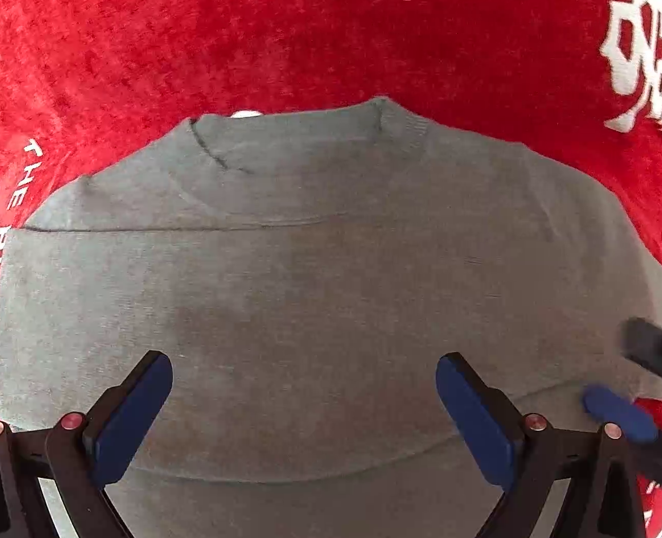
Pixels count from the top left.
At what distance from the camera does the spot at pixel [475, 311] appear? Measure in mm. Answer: 155 millimetres
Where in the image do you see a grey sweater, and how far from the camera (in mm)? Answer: [310, 282], 160 millimetres
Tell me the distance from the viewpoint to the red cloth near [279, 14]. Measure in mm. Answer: 126 millimetres
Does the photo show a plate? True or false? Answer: false
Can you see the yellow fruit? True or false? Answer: false
